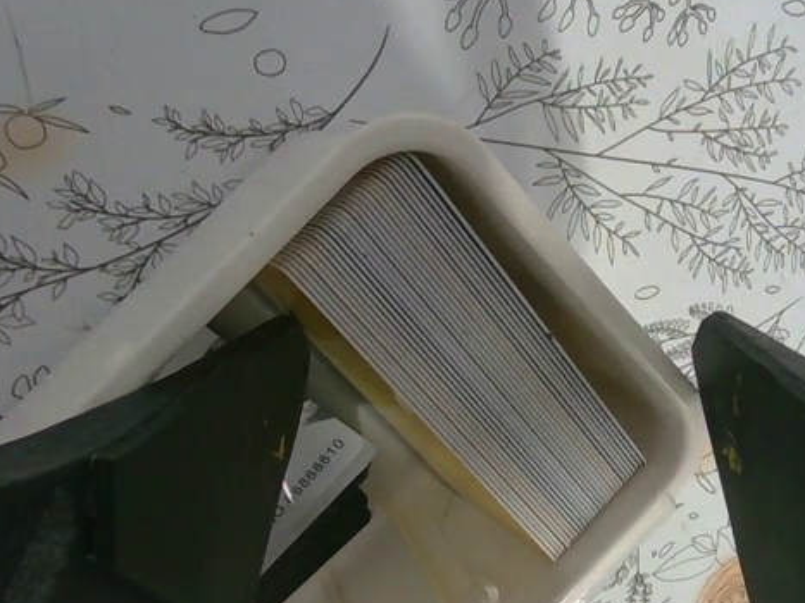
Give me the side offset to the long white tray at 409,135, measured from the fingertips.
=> 0.014 meters to the left
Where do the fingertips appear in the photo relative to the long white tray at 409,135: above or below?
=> below
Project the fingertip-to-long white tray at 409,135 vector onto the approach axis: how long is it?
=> 0.006 meters
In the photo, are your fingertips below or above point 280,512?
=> above
